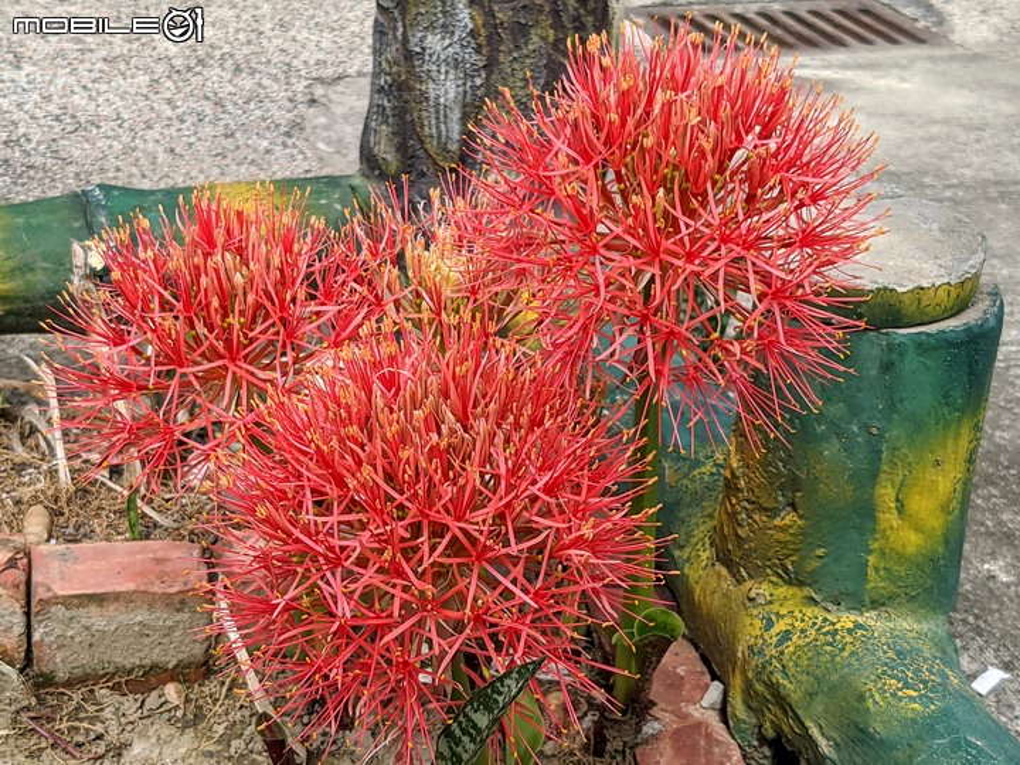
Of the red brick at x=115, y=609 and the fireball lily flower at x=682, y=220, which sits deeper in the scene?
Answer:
That's the red brick.
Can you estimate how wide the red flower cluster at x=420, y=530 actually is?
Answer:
About 182 mm.
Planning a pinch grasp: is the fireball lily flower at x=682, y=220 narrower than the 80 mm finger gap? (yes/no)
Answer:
No.
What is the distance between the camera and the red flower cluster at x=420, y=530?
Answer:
It's roughly 773 mm from the lens.
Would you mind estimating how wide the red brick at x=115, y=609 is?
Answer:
That'd be about 94 mm.
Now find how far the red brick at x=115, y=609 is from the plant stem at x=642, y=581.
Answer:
295 mm or so.
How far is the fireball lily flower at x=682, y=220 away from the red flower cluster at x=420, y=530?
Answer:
roughly 172 mm
